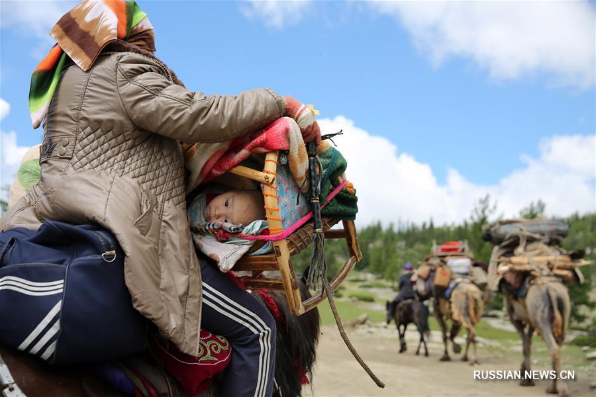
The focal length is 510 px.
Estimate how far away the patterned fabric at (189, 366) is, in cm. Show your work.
Edge pixels: (152, 349), (231, 349)
Physical span ~ 32.1 cm
Apparent span = 231 - 152 = 79 px
Distance from the camera = focal length * physical span / apparent span = 510 * 32.1 / 79 = 207.2 cm
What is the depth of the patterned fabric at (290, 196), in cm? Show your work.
Edge pixels: (280, 163), (295, 222)
Physical span ~ 25.6 cm
Apparent span = sqrt((295 - 280)**2 + (222 - 163)**2) = 61 px
Distance from the camera = focal length * physical span / apparent span = 510 * 25.6 / 61 = 214.0 cm
